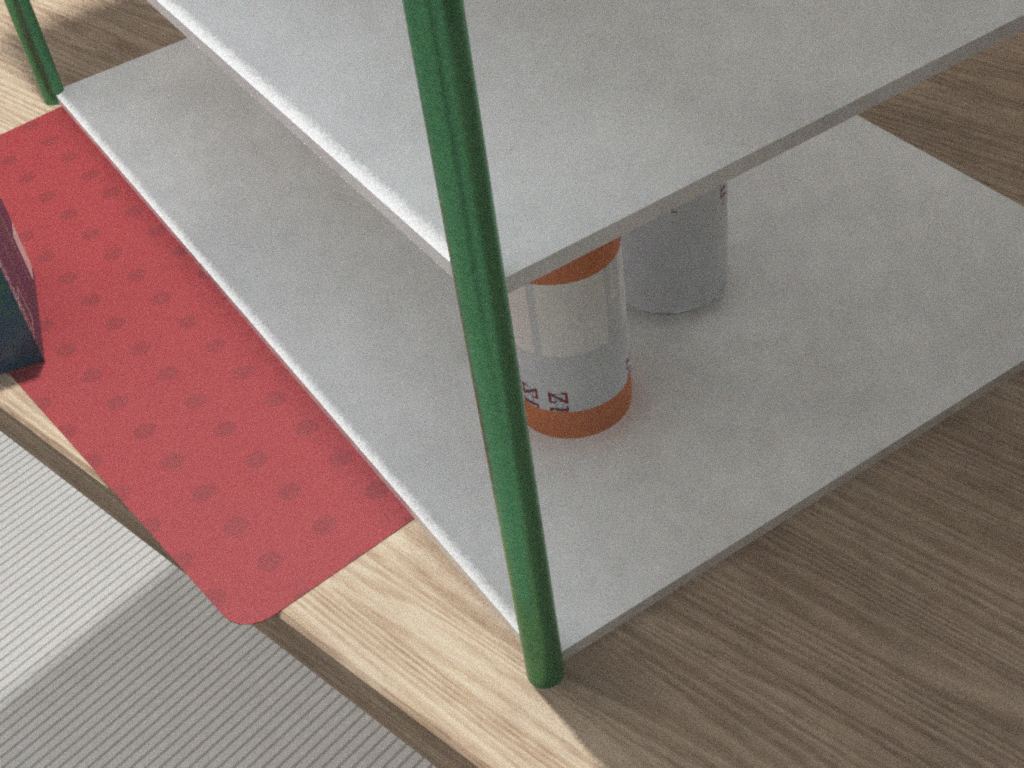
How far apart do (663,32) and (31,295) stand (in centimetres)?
35.4

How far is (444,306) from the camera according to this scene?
613 mm

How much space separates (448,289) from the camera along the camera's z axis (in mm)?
621

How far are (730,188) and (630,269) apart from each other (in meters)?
0.105

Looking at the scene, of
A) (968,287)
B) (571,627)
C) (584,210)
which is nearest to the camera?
(584,210)

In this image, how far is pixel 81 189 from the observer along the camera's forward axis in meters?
0.728

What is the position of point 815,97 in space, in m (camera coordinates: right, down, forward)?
(0.090, -0.085, 0.401)

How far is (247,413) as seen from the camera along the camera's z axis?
583 millimetres

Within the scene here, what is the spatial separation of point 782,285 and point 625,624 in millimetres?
190

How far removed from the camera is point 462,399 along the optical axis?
566mm

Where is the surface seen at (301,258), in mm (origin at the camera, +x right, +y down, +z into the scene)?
(-101, -60, 652)

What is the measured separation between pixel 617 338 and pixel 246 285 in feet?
0.681

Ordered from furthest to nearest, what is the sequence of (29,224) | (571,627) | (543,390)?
(29,224), (543,390), (571,627)

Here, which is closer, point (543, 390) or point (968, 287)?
point (543, 390)

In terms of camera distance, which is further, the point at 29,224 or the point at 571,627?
the point at 29,224

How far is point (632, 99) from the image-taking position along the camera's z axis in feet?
1.350

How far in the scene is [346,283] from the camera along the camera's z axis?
63.3cm

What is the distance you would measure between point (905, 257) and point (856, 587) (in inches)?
7.22

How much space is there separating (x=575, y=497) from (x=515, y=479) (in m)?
0.130

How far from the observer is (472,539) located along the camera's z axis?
51.0 centimetres

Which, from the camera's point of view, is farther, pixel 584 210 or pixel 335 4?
pixel 335 4

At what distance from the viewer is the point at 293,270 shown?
0.645 m

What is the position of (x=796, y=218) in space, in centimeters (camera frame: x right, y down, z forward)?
(13.2, -7.7, 63.0)
